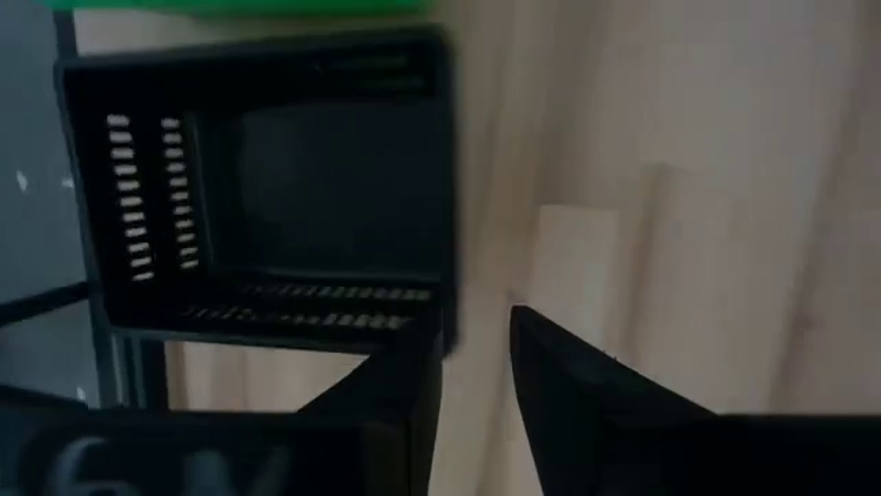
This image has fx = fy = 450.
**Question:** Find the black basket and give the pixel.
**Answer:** (262, 193)

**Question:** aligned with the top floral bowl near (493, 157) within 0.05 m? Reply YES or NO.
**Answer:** I don't see the top floral bowl anywhere in the frame.

